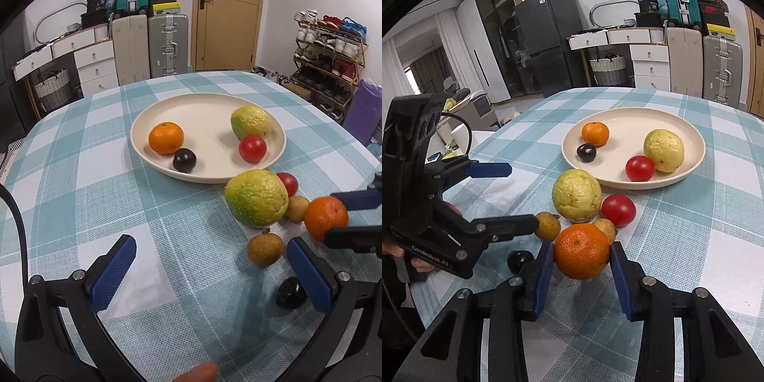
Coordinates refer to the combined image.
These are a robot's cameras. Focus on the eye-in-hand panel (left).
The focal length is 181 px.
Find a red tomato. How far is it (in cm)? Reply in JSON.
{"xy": [252, 148], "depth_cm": 22.0}
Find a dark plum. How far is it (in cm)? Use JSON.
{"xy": [291, 293], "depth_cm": 11.4}
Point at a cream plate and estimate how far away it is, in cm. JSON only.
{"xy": [210, 103], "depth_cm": 32.8}
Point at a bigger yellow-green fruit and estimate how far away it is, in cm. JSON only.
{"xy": [255, 197], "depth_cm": 14.7}
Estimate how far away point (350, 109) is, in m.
1.20
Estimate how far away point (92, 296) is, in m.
0.06
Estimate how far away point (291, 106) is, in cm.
38.9
